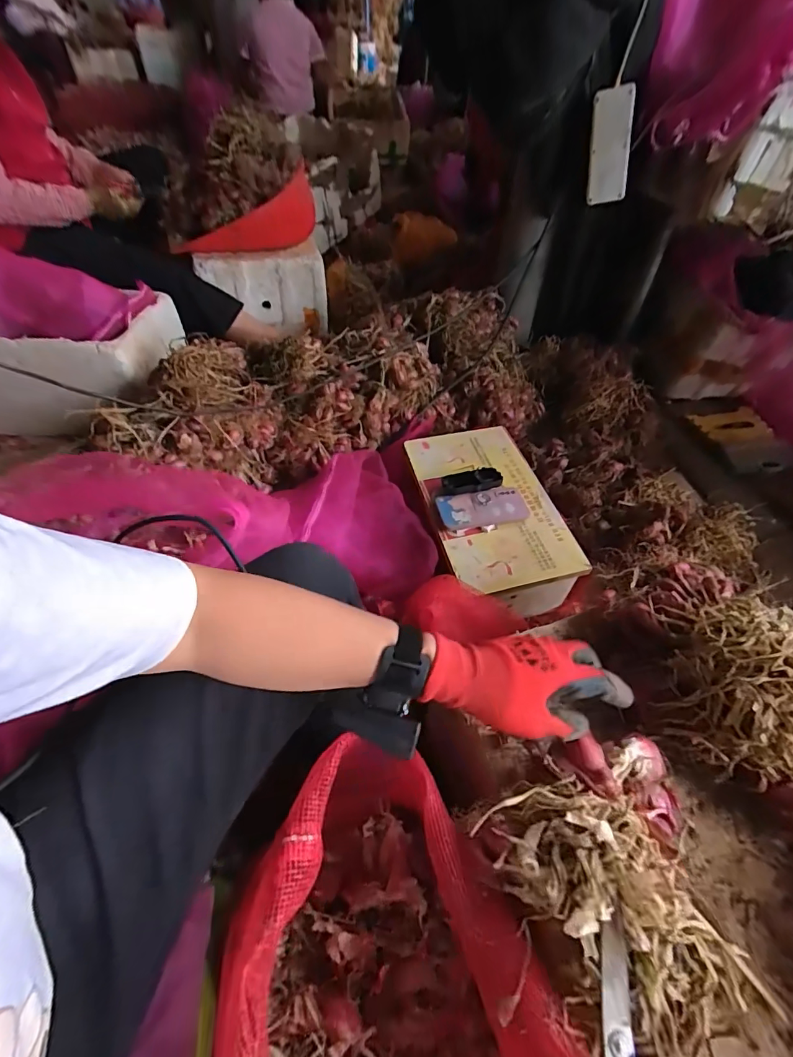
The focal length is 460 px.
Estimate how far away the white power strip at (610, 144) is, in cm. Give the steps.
Endpoints: (616, 85), (605, 204)
Real size ~ 25.1 cm
Size in pixels = sqrt((616 - 605)**2 + (204 - 85)**2) = 120 px
Depth = focal length * real size / size in pixels = 460 * 25.1 / 120 = 96.2 cm
